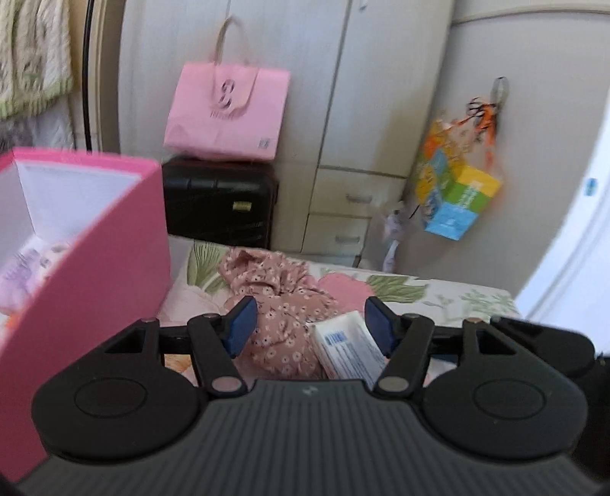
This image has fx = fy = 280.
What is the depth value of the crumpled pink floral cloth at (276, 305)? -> About 18.8 cm.
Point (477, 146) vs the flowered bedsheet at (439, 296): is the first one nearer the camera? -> No.
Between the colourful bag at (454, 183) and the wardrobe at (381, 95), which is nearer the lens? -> The colourful bag.
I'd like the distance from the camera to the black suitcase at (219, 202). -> About 72.8 cm.
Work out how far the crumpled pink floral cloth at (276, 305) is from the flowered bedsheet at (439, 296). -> About 19.6 cm.
